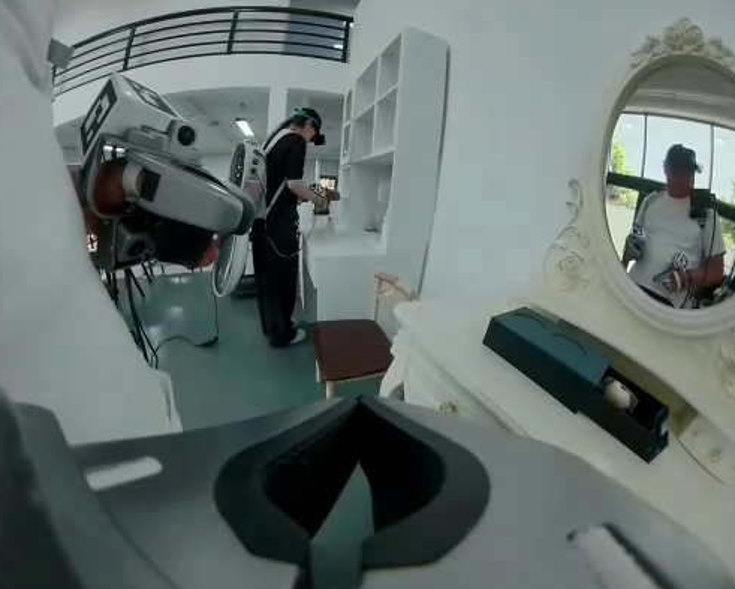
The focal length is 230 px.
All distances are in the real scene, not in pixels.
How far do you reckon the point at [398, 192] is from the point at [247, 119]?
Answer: Around 4537 mm.
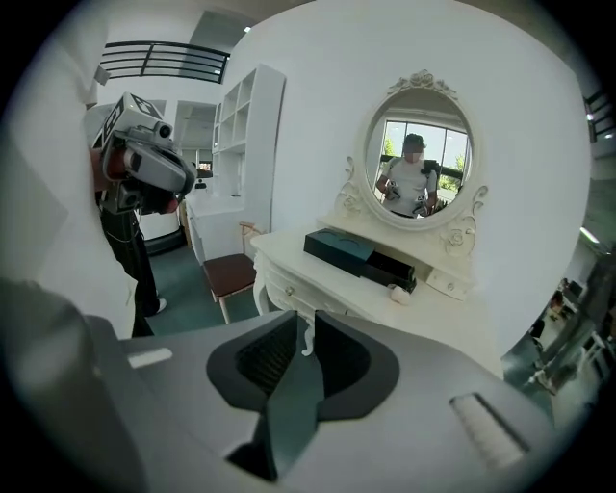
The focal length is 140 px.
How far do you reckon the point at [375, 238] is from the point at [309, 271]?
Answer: Around 314 mm.
